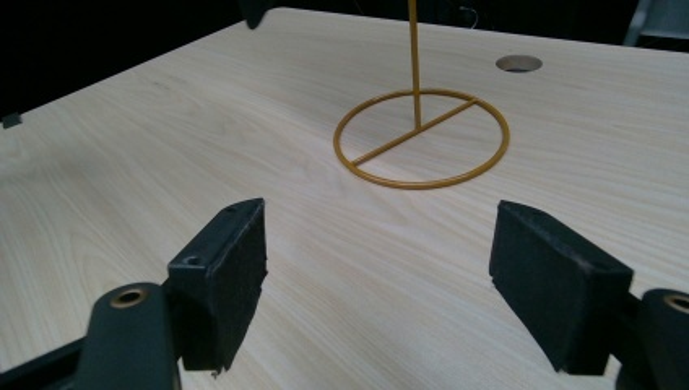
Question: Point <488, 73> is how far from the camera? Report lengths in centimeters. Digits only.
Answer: 40.2

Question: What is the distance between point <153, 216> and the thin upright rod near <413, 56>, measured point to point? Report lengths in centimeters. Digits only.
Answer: 25.8

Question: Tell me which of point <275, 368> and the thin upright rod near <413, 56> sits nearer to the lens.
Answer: point <275, 368>

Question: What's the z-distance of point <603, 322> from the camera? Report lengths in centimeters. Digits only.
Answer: 6.7

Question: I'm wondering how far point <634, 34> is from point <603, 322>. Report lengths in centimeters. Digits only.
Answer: 171.0

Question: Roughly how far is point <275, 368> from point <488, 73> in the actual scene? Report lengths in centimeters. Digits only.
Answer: 37.3

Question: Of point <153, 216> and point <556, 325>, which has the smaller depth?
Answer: point <556, 325>

